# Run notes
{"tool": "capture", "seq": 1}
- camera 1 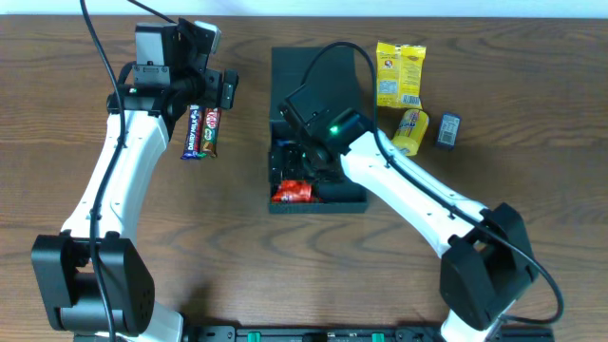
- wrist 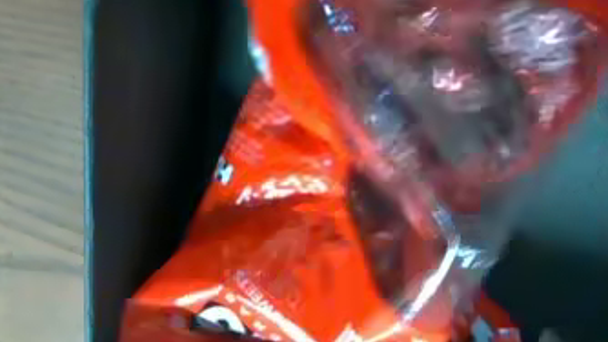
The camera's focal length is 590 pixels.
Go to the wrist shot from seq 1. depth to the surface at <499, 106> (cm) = 14.0
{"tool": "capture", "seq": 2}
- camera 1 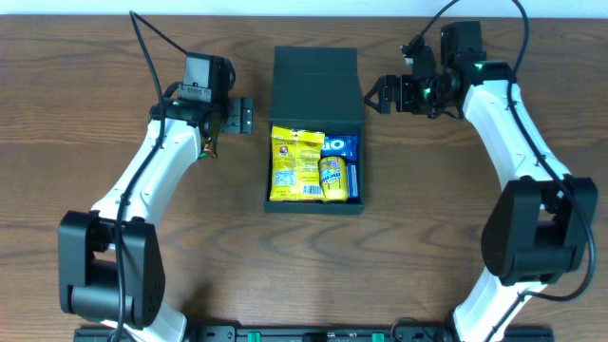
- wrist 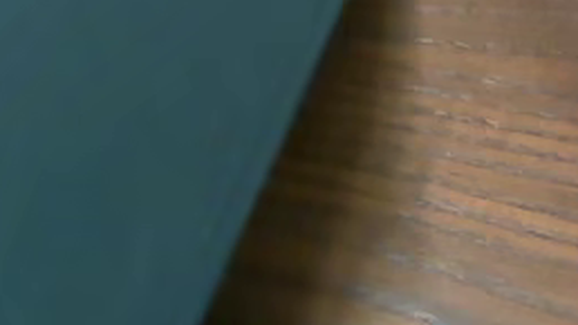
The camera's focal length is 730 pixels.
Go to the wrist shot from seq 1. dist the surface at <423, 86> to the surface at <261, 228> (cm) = 5.8
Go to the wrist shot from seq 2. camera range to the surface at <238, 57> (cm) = 19.6
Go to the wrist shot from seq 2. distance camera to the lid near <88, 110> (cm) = 19.7
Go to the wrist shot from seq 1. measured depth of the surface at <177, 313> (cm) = 16.6
